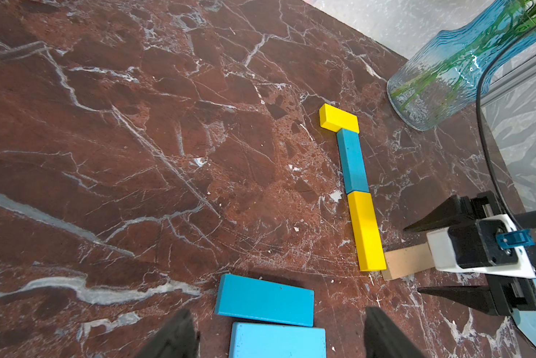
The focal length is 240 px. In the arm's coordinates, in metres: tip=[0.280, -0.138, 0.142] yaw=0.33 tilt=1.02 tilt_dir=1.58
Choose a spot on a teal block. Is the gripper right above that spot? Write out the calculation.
Teal block: pixel (349, 138)
Going straight down, the gripper lands at: (205, 319)
Offset right in the image: about 0.170 m
Offset up in the image: about 0.212 m
Image right, in the arm's axes = (cos(yaw), sin(yaw)) = (cos(0.33), sin(0.33)) = (0.946, 0.324)
Image up, in the arm's axes = (-sin(yaw), cos(yaw)) = (-0.324, 0.946)
Move = offset right * image right + offset up * image up = 0.170 * (0.946, 0.324) + 0.212 * (-0.324, 0.946) = (0.092, 0.256) m
New position = tip + move = (0.280, -0.138) + (0.092, 0.256) = (0.372, 0.118) m
Distance to move = sqrt(0.092^2 + 0.256^2) = 0.272 m
Lined up (within 0.02 m)? 0.272 >= 0.02, so no
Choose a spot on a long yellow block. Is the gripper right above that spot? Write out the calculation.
Long yellow block: pixel (365, 229)
Going straight down, the gripper lands at: (205, 319)
Offset right in the image: about 0.177 m
Offset up in the image: about 0.090 m
Image right, in the arm's axes = (cos(yaw), sin(yaw)) = (cos(0.33), sin(0.33)) = (0.946, 0.324)
Image up, in the arm's axes = (-sin(yaw), cos(yaw)) = (-0.324, 0.946)
Move = offset right * image right + offset up * image up = 0.177 * (0.946, 0.324) + 0.090 * (-0.324, 0.946) = (0.138, 0.142) m
New position = tip + move = (0.280, -0.138) + (0.138, 0.142) = (0.418, 0.004) m
Distance to move = sqrt(0.138^2 + 0.142^2) = 0.198 m
Lined up (within 0.02 m)? 0.198 >= 0.02, so no
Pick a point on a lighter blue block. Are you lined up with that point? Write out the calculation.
Lighter blue block: pixel (266, 345)
Going straight down, the gripper lands at: (205, 319)
Offset right in the image: about 0.049 m
Offset up in the image: about -0.019 m
Image right, in the arm's axes = (cos(yaw), sin(yaw)) = (cos(0.33), sin(0.33)) = (0.946, 0.324)
Image up, in the arm's axes = (-sin(yaw), cos(yaw)) = (-0.324, 0.946)
Move = offset right * image right + offset up * image up = 0.049 * (0.946, 0.324) + (-0.019) * (-0.324, 0.946) = (0.053, -0.002) m
New position = tip + move = (0.280, -0.138) + (0.053, -0.002) = (0.333, -0.140) m
Distance to move = sqrt(0.053^2 + (-0.002)^2) = 0.053 m
Lined up (within 0.02 m)? 0.053 >= 0.02, so no
